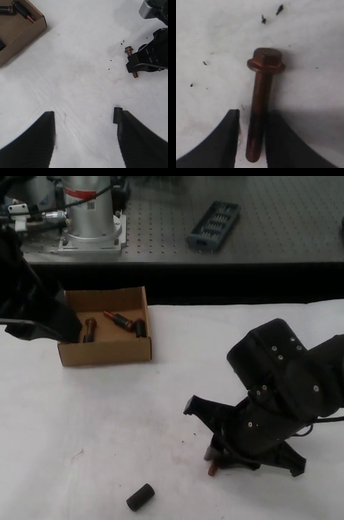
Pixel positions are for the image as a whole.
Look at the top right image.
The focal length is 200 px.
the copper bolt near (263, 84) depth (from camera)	10.5 cm.
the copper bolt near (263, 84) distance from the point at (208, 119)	5.8 cm.
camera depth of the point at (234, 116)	10.6 cm.
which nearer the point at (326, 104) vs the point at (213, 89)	The point at (326, 104).
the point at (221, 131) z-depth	9.0 cm.
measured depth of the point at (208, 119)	14.1 cm.
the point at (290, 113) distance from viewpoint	11.6 cm.
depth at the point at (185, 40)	12.9 cm.
